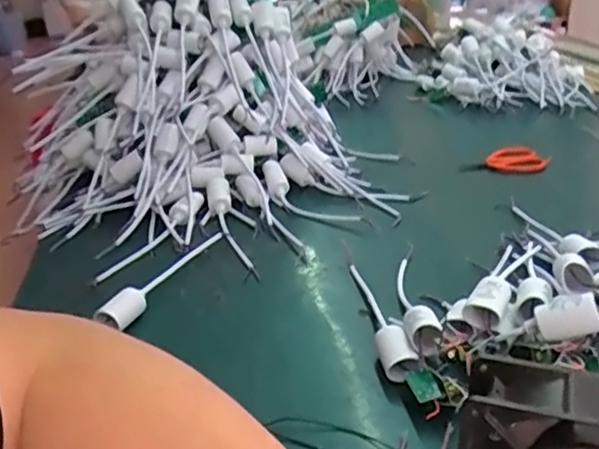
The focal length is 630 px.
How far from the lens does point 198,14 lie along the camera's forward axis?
804 millimetres

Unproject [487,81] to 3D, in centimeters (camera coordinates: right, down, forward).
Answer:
(35.5, -27.1, 119.6)

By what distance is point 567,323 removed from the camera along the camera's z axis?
1.506ft

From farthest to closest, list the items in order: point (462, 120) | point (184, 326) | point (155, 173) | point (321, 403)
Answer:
point (462, 120), point (155, 173), point (184, 326), point (321, 403)

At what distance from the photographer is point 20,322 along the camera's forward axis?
0.27 meters

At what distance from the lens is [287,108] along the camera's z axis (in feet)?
2.75

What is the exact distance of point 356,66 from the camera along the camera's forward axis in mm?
1311

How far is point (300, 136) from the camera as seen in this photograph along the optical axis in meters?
0.87

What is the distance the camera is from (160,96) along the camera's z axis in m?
0.79

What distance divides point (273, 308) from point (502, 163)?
470mm

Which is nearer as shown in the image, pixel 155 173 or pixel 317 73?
pixel 155 173

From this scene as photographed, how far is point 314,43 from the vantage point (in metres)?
1.29

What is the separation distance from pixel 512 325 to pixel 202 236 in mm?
376

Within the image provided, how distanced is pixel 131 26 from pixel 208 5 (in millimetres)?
117

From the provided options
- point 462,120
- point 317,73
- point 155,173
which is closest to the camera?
point 155,173

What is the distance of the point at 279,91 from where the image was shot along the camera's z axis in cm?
84.3

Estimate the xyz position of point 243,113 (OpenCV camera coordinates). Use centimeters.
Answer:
(-7.0, -13.8, 78.6)

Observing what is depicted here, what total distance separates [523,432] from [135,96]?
616 mm

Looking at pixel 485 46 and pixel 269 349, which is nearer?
pixel 269 349

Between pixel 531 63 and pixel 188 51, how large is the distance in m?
0.73

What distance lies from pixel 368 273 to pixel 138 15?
1.356ft

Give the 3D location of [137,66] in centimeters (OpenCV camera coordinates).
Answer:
(-20.0, -19.6, 78.3)

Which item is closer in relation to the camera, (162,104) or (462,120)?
(162,104)
